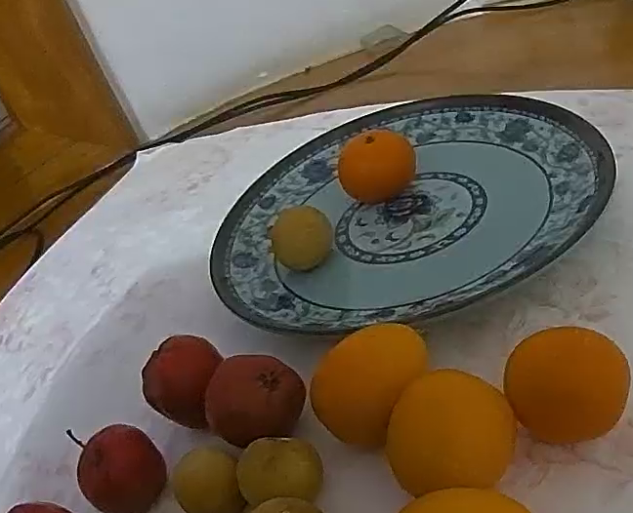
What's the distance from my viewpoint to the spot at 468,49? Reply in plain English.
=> The spot at 468,49 lies at roughly 0.444 meters from the camera.
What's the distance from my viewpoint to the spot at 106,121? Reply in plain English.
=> The spot at 106,121 lies at roughly 0.530 meters from the camera.
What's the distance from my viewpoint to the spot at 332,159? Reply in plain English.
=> The spot at 332,159 lies at roughly 0.319 meters from the camera.
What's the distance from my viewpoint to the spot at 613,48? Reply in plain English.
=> The spot at 613,48 lies at roughly 0.372 meters from the camera.
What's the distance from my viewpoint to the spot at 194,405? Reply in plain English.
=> The spot at 194,405 lies at roughly 0.198 meters from the camera.
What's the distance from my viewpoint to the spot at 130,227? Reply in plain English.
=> The spot at 130,227 lies at roughly 0.383 meters from the camera.
